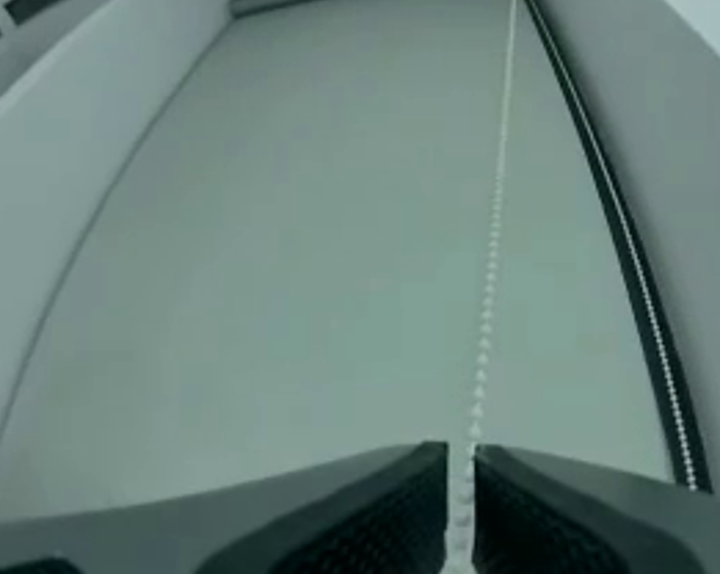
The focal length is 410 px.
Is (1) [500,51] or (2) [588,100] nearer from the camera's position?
(2) [588,100]

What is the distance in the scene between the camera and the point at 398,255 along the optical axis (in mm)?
426

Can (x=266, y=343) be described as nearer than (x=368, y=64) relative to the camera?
Yes

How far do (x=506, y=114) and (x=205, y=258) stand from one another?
423 millimetres

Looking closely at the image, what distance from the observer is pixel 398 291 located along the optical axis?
1.326 ft

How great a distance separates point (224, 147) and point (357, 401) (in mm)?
450

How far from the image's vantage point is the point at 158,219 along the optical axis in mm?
567

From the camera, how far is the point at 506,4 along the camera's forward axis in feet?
2.212

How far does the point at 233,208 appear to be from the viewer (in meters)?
0.533

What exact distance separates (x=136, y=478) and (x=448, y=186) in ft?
1.443

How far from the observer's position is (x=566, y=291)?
1.171ft

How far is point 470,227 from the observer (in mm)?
421

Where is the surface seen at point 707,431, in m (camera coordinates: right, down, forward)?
(0.270, 0.128, 0.260)

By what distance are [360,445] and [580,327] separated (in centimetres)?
21.5

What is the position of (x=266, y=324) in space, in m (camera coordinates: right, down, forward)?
(-0.094, 0.038, 0.427)

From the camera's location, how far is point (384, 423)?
344 millimetres

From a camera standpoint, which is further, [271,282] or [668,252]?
[271,282]

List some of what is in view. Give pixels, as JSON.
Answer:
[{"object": "bead chain", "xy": [497, 186]}]
